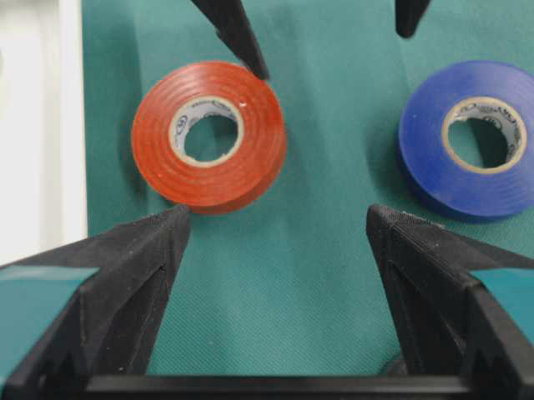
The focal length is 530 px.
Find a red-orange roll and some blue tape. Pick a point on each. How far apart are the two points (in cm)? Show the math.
Red-orange roll: at (198, 91), depth ≈ 25.9 cm
Blue tape: at (471, 195), depth ≈ 23.1 cm
Difference in the image plane ≈ 13.2 cm
Depth difference = 25.9 - 23.1 = 2.8 cm
Total distance = sqrt(difference in the image plane^2 + depth difference^2) = sqrt(13.2^2 + 2.8^2) = 13.5 cm
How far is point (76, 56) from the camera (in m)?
0.24
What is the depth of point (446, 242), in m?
0.12
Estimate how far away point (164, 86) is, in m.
0.26
